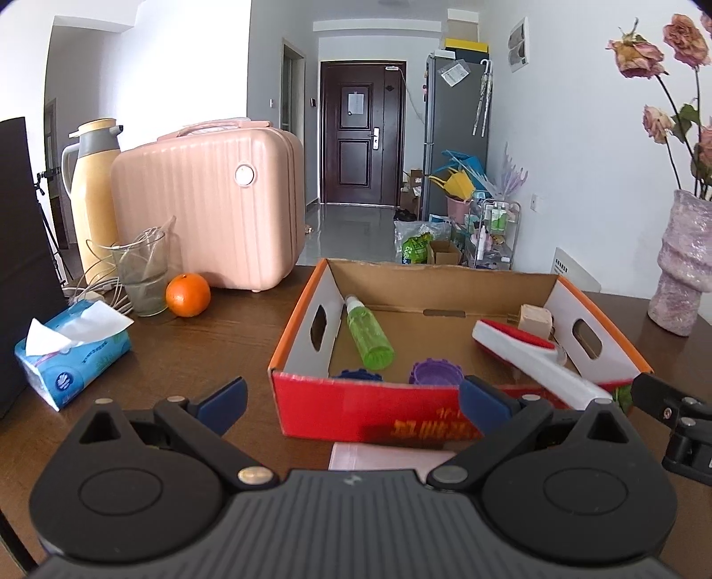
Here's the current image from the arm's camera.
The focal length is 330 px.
Prompt: Report the depth value at the yellow thermos at (94,196). In inches, please. Tell me briefly.
Response: 16.9 inches from the camera.

Prompt: How far off is the spot at pixel (263,262) from whoever took this picture, in inches? Tell me briefly.
Response: 17.5 inches from the camera.

Prompt: Could you estimate how far the purple toothed lid at (434,372) is from the camera, in inches? Answer in a sentence.
Response: The camera is 11.9 inches from the purple toothed lid at (434,372).

Prompt: What margin of depth does the green spray bottle at (367,334) have over the cardboard box at (445,419), in inches? Tell me briefly.
Response: Something like 4.6 inches.

Prompt: Which is farther from the spot the photo was taken from, the beige block at (536,319) or the tissue pack at (74,354)? Tell me briefly.
Response: Farther: the beige block

Prompt: Which lies at a shorter distance from the camera: the spot at pixel (611,422) or the spot at pixel (242,350)? Answer in a sentence.
Response: It looks like the spot at pixel (611,422) is nearer.

Prompt: The yellow thermos at (94,196) from the spot at pixel (320,72), distance, in inches? Answer in a sentence.
Response: I'd say 178.3 inches.

Prompt: How far off is the pink case at (209,205) from whoever took this picture, in inches? Tell me briefly.
Response: Maybe 16.2 inches.

